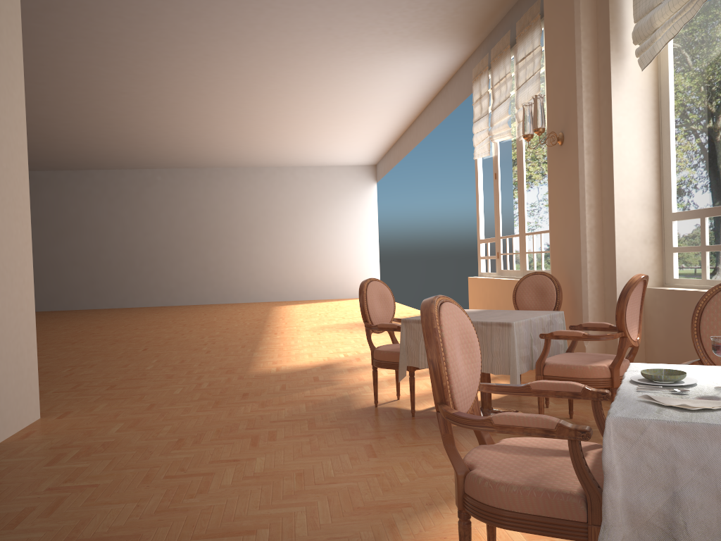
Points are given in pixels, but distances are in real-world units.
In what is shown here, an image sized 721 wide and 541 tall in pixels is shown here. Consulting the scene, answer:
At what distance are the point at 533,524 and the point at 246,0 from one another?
6.68 meters

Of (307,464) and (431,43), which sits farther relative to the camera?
(431,43)

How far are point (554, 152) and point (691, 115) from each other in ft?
3.57

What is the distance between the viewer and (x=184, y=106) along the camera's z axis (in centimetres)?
1134

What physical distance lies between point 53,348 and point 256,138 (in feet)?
23.7

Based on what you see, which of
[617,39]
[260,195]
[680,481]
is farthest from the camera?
[260,195]

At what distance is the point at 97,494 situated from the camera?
9.63 ft

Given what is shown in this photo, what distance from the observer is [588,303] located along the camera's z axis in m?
4.57

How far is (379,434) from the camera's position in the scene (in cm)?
378

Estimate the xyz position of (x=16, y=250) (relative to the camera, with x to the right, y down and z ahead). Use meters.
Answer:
(-2.35, -0.19, 4.26)

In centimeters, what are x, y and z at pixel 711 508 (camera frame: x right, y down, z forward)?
(74, 49, 131)

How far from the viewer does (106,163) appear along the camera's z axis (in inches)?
669

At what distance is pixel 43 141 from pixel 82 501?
13.0 m

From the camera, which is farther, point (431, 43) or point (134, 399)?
point (431, 43)

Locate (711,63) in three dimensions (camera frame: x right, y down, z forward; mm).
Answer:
(2173, -1331, 3865)

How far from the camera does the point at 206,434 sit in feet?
12.9

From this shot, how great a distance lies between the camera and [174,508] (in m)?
2.74

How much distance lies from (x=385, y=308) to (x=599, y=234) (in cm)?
166

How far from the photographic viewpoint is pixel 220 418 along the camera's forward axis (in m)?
4.34

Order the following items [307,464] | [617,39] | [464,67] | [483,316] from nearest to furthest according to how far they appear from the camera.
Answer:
[307,464]
[483,316]
[617,39]
[464,67]

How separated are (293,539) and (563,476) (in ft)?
3.72

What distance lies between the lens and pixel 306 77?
32.3ft

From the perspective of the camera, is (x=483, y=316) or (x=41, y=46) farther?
(x=41, y=46)
